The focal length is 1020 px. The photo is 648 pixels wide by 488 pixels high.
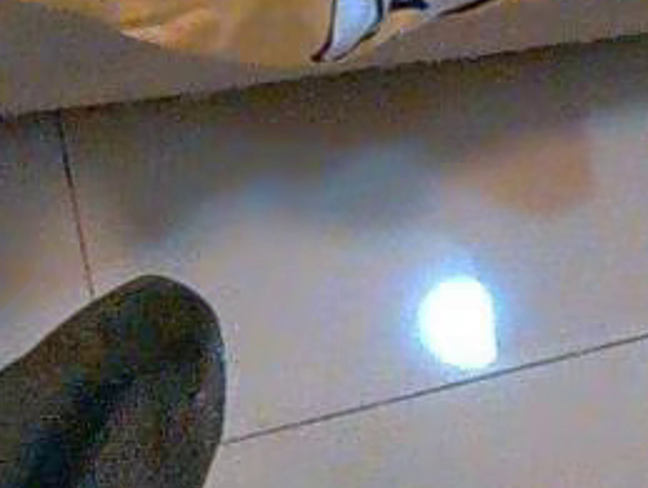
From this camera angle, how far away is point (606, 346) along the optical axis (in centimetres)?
82.9

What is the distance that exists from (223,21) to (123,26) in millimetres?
49

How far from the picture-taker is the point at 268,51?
53.6 cm

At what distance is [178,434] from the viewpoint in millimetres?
94

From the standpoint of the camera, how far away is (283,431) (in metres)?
0.777

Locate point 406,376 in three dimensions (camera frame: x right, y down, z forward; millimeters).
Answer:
(66, 105, 799)

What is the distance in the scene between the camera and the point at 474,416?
31.55 inches

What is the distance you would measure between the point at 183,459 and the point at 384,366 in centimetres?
70.7

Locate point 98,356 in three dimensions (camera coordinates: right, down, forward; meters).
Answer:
(-0.017, 0.009, 0.083)

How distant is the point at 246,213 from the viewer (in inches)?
31.49

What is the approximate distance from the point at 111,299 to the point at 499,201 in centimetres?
76.2

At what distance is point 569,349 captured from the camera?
0.824 meters

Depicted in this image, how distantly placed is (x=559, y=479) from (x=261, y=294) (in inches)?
10.99

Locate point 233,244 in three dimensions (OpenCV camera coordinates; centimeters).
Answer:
(-6.7, 0.1, 79.3)

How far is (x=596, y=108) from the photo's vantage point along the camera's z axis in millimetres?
870

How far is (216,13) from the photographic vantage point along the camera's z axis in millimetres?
483

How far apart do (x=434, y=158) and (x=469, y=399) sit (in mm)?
198
